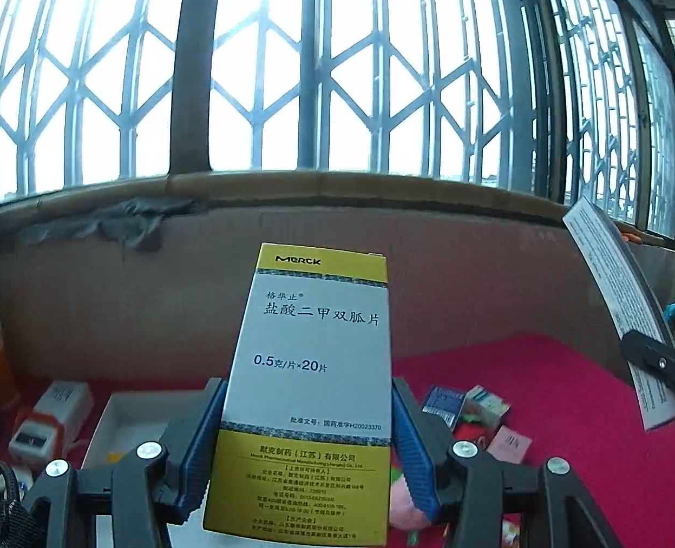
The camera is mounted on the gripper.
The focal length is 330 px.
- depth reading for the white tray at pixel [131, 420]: 35.0 centimeters
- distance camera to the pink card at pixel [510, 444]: 32.8 centimeters
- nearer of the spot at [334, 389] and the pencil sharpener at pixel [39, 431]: The spot at [334, 389]
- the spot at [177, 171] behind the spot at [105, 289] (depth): 11.0 centimeters
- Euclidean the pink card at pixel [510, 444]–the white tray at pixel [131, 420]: 49.0 centimeters
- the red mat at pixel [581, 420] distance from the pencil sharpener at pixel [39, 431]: 75.7 centimeters
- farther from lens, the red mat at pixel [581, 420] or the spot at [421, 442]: The red mat at pixel [581, 420]
